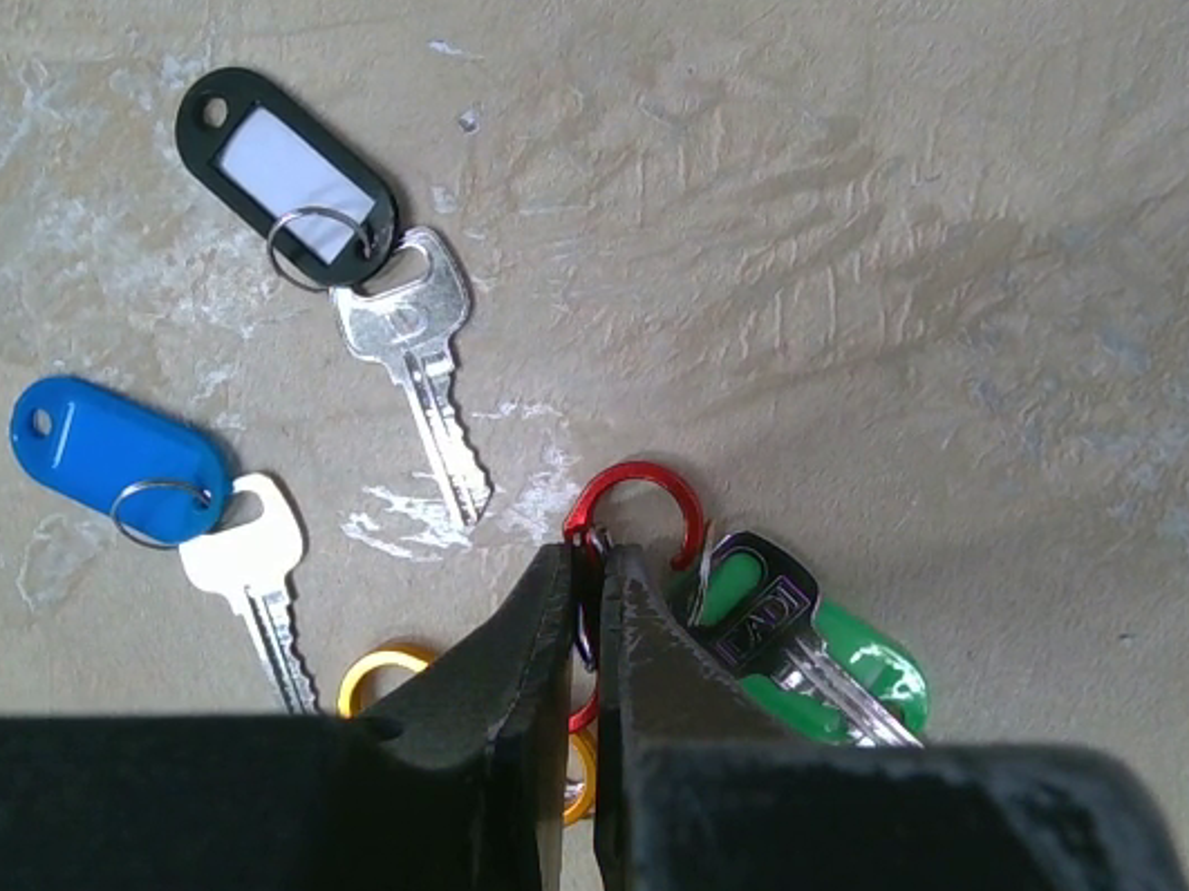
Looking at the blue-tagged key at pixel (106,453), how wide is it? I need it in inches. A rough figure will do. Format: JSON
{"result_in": 1}
